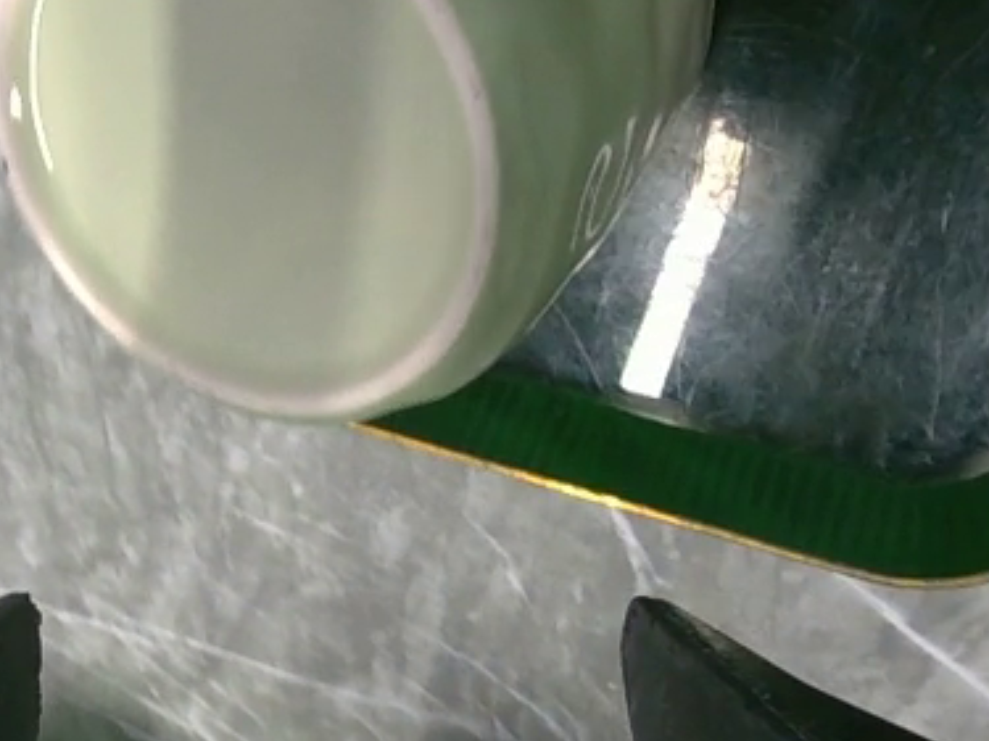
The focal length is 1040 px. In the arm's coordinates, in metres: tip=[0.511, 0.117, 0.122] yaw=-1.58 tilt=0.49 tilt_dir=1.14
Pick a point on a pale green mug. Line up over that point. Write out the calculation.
Pale green mug: pixel (246, 135)
Spot straight below the gripper: (556, 314)
Offset right in the picture ≈ -0.014 m
Offset up in the picture ≈ 0.066 m
Picture right, in the arm's axes = (cos(yaw), sin(yaw)) = (cos(-1.58), sin(-1.58)) = (-0.009, -1.000)
Picture up, in the arm's axes = (-sin(yaw), cos(yaw)) = (1.000, -0.009)
Move = offset right × picture right + offset up × picture up = -0.014 × (-0.009, -1.000) + 0.066 × (1.000, -0.009) = (0.066, 0.013) m
Target = tip + move = (0.511, 0.117) + (0.066, 0.013) = (0.577, 0.130) m
Distance to move = √(0.066² + 0.013²) = 0.067 m
Already lined up (within 0.02 m)? 0.067 ≥ 0.02, so no
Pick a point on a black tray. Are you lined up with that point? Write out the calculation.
Black tray: pixel (876, 507)
Spot straight below the gripper: (556, 314)
Offset right in the picture ≈ 0.071 m
Offset up in the picture ≈ -0.024 m
Picture right, in the arm's axes = (cos(yaw), sin(yaw)) = (cos(-1.58), sin(-1.58)) = (-0.009, -1.000)
Picture up, in the arm's axes = (-sin(yaw), cos(yaw)) = (1.000, -0.009)
Move = offset right × picture right + offset up × picture up = 0.071 × (-0.009, -1.000) + (-0.024) × (1.000, -0.009) = (-0.025, -0.071) m
Target = tip + move = (0.511, 0.117) + (-0.025, -0.071) = (0.486, 0.046) m
Distance to move = √((-0.025)² + (-0.071)²) = 0.075 m
Lined up (within 0.02 m)? 0.075 ≥ 0.02, so no
